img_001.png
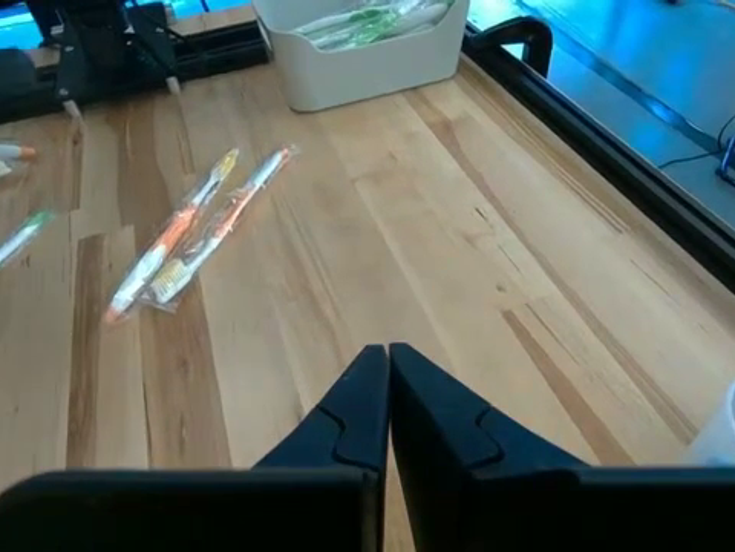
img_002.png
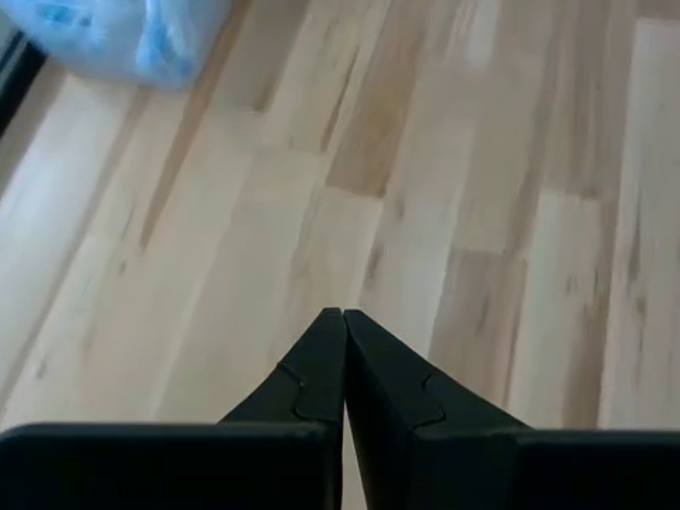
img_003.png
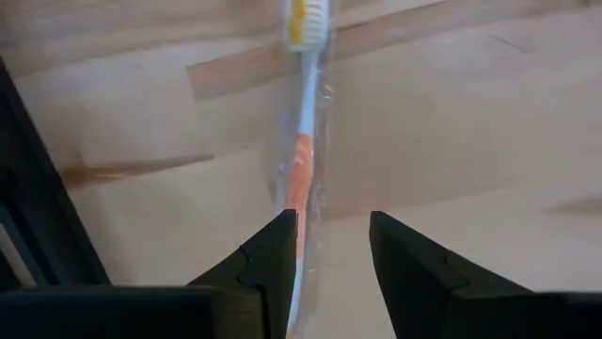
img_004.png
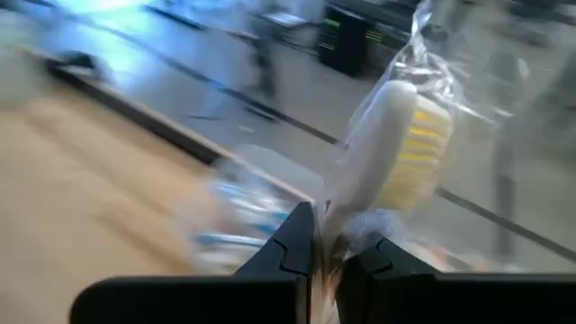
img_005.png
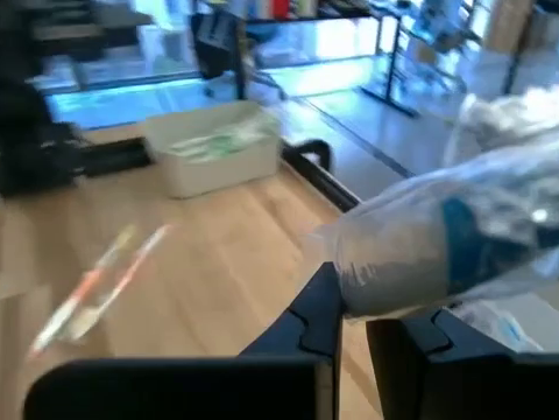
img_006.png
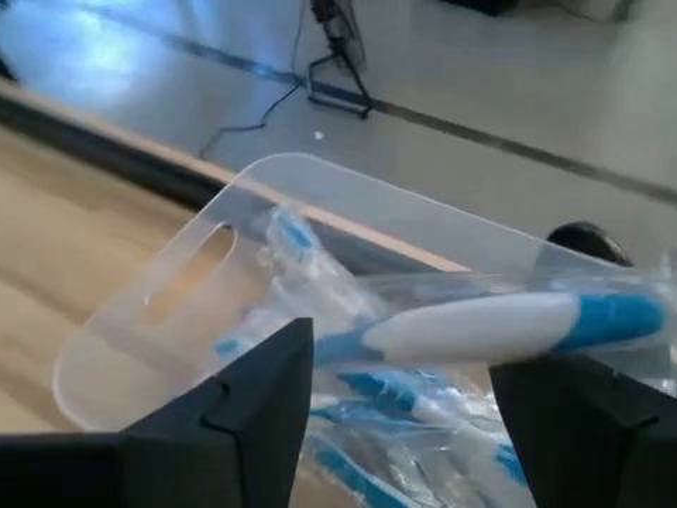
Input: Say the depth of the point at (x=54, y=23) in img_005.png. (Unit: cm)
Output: About 35.6 cm
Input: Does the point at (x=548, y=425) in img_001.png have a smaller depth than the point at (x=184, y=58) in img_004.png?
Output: Yes
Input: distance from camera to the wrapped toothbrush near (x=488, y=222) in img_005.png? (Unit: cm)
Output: About 6.0 cm
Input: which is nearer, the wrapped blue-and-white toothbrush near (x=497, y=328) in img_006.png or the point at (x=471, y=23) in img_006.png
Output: The wrapped blue-and-white toothbrush near (x=497, y=328) in img_006.png
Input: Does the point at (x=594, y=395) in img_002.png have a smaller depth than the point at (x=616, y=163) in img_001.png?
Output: Yes
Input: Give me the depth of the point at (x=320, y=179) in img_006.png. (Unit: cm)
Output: About 21.3 cm
